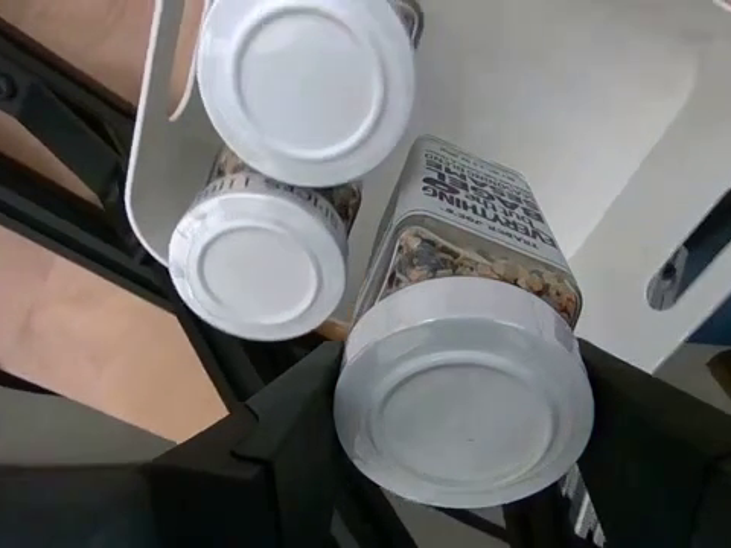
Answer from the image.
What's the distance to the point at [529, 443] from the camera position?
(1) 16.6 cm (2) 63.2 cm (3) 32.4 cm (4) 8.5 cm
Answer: 4
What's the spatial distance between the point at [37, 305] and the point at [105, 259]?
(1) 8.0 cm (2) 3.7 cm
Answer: 1
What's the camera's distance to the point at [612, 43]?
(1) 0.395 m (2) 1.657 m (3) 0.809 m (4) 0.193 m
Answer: 4
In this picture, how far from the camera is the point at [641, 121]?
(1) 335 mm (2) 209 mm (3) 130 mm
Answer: 2
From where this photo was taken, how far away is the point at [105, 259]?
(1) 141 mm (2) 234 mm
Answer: 2
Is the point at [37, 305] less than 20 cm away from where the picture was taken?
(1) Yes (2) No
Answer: 2
